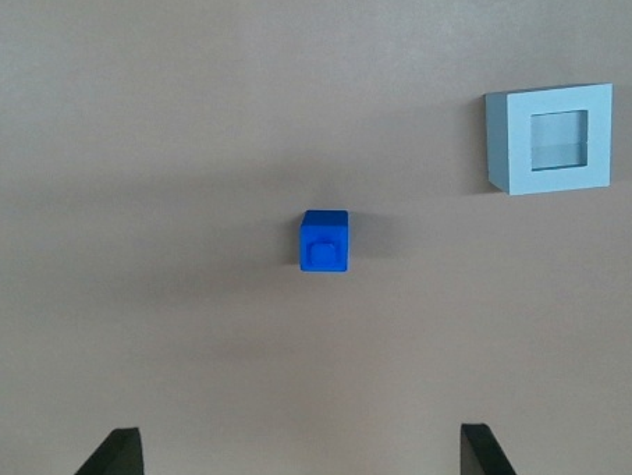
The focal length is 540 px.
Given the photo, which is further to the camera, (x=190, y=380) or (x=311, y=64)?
(x=190, y=380)

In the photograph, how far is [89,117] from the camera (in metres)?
0.563

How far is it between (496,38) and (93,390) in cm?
59.7

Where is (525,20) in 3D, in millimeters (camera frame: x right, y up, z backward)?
(204, 212, -511)

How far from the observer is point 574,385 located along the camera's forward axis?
611mm

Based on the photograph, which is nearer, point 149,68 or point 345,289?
point 149,68

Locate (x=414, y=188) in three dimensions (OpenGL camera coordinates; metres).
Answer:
(0.104, 0.051, -0.562)

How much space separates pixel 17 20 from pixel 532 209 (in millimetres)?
558

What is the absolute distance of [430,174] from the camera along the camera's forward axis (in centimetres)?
55.7

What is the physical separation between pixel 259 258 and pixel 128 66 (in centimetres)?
23.8

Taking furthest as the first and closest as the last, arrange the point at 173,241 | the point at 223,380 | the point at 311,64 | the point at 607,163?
1. the point at 223,380
2. the point at 173,241
3. the point at 311,64
4. the point at 607,163

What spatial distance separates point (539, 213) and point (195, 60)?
0.389 meters

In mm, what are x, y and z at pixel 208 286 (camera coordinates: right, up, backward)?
(-120, -55, -606)

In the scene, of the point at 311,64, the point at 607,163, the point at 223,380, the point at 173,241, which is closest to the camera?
the point at 607,163

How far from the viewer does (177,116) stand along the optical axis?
1.829ft

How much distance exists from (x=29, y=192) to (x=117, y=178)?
99 mm

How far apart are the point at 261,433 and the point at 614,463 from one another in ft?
1.423

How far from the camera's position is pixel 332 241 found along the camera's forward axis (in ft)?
1.653

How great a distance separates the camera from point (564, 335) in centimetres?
59.5

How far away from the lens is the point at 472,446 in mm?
126

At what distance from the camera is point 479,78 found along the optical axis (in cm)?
52.8

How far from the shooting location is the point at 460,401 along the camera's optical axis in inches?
24.62

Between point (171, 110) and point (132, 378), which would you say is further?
point (132, 378)
